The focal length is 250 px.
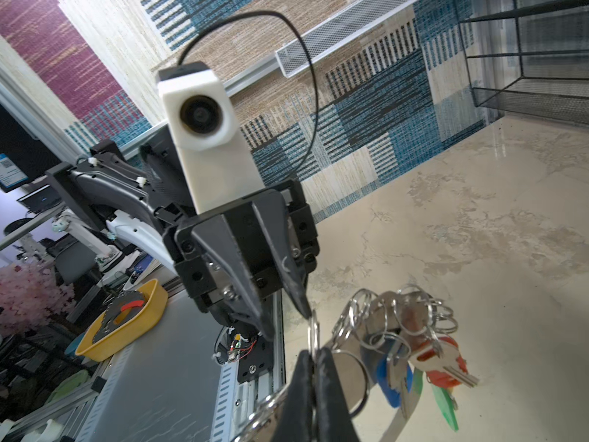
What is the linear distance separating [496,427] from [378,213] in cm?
41.9

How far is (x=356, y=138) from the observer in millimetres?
685

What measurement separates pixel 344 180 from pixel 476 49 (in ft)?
1.504

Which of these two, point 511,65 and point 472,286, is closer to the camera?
point 472,286

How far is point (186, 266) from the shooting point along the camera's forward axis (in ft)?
0.547

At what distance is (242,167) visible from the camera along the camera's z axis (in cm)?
17.6

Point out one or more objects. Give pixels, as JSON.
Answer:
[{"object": "keys", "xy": [435, 367]}]

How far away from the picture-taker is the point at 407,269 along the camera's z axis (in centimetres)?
43.9

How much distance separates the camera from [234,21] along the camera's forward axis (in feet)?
1.802

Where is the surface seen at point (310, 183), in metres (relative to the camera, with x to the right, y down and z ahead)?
(0.052, -0.103, 0.739)

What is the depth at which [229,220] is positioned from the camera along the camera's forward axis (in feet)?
0.546

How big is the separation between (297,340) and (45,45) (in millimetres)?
761

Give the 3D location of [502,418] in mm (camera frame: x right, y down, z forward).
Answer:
(218, 194, 245)

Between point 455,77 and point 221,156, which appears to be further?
point 455,77

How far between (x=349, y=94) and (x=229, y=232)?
604 millimetres

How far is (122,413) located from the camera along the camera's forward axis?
56.8 centimetres

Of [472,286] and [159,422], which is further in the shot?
[159,422]

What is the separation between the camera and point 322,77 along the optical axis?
612 millimetres
